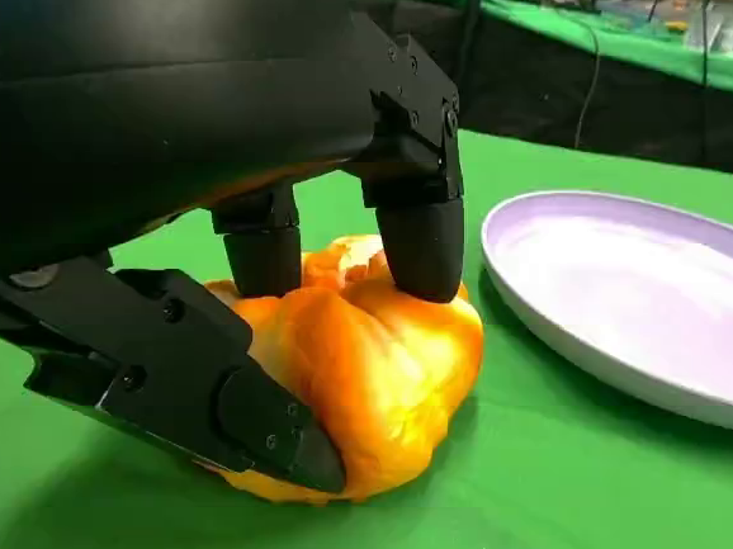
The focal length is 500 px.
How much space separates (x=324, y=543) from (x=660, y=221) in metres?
0.28

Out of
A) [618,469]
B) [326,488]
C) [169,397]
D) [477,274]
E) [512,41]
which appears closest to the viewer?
[169,397]

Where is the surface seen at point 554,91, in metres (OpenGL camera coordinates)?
(0.318, 0.309, -0.835)

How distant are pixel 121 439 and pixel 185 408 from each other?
0.08 meters

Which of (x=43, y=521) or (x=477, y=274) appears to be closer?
(x=43, y=521)

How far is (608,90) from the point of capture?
836mm

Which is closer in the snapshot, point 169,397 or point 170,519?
point 169,397

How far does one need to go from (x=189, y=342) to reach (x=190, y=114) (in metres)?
0.04

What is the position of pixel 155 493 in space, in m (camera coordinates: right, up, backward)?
(-0.057, -0.060, -0.135)

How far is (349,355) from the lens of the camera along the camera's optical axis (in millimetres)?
123

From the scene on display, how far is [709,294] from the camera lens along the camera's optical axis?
258 mm

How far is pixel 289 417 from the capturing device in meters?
0.11

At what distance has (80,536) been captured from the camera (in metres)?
0.12

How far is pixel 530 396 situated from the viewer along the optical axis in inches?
7.17

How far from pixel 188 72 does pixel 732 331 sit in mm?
263

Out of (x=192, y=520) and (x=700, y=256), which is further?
(x=700, y=256)

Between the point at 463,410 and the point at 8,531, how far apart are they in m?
0.13

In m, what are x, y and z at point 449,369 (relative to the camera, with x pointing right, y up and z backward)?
(0.023, -0.027, -0.138)

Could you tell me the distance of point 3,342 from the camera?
180mm

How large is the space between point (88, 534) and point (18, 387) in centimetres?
6.5

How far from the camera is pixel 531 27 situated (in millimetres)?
786

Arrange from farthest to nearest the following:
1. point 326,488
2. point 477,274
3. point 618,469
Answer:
1. point 477,274
2. point 618,469
3. point 326,488

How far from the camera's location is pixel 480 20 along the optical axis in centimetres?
76.9
